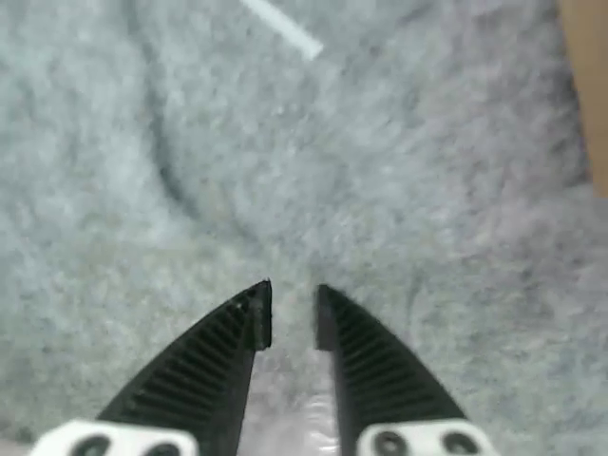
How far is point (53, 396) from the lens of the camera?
17.5 centimetres

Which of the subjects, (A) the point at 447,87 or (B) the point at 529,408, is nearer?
(A) the point at 447,87

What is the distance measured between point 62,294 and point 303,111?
0.349 ft

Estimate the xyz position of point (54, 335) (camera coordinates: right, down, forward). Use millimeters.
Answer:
(-95, 39, 159)

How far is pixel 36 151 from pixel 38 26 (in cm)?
3.5

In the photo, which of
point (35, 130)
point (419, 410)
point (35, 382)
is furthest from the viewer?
point (35, 382)

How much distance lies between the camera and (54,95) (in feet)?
0.381

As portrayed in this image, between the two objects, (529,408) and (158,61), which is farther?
(529,408)

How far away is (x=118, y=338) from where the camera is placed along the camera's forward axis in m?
0.157

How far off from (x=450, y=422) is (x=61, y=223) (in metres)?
0.124

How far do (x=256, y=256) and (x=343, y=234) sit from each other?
0.029 meters

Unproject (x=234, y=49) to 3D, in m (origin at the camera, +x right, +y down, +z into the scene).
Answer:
(-0.020, -0.045, 0.107)

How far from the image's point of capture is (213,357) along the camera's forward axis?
0.330 feet

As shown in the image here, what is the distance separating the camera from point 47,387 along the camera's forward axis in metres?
0.172

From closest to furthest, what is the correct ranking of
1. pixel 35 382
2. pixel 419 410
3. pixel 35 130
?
1. pixel 419 410
2. pixel 35 130
3. pixel 35 382

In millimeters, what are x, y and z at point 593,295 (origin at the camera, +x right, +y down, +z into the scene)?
(87, 20, 133)

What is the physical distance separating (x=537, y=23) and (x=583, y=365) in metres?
0.112

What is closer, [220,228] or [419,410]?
[419,410]

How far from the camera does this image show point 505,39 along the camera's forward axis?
0.334 ft

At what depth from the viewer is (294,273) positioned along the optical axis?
13.7cm

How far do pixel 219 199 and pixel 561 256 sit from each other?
0.103m

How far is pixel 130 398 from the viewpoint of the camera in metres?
0.085

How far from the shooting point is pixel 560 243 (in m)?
0.126
